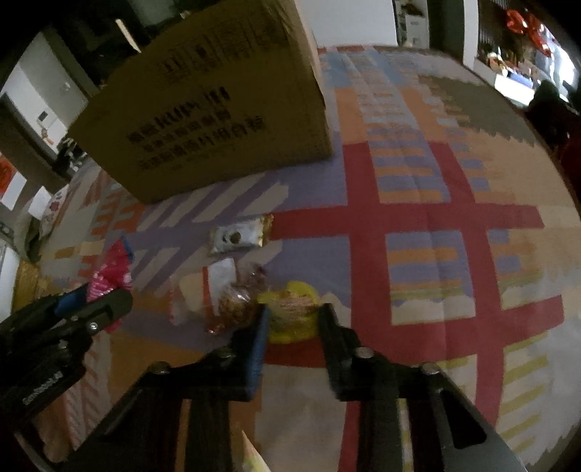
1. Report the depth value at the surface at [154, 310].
Approximately 6.7 inches.
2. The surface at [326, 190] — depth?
Approximately 6.9 inches.
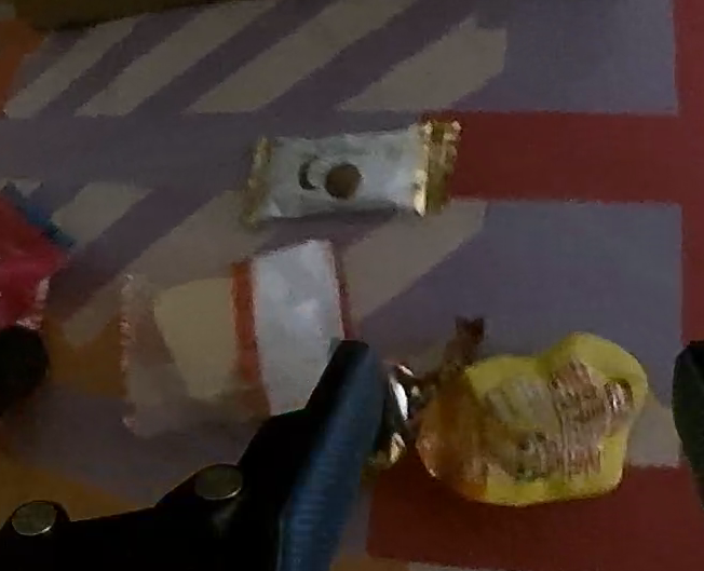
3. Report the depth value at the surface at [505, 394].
Approximately 5.0 inches.
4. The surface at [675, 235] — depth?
Approximately 5.6 inches.
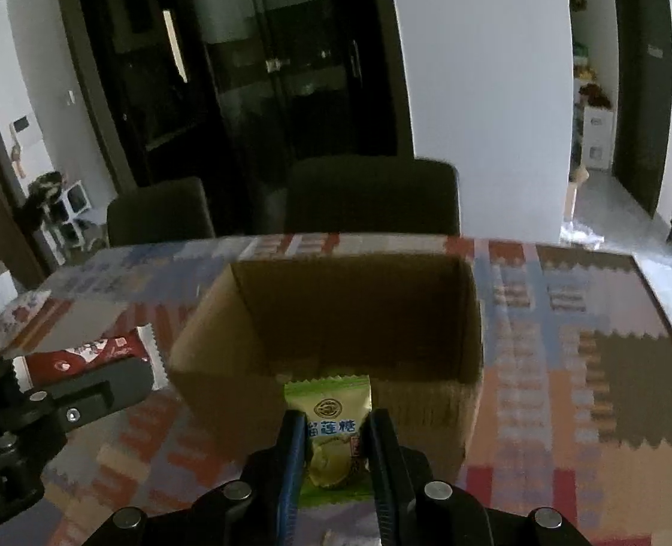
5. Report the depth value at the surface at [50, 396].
Approximately 3.4 inches.
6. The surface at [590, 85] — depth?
Approximately 99.7 inches.
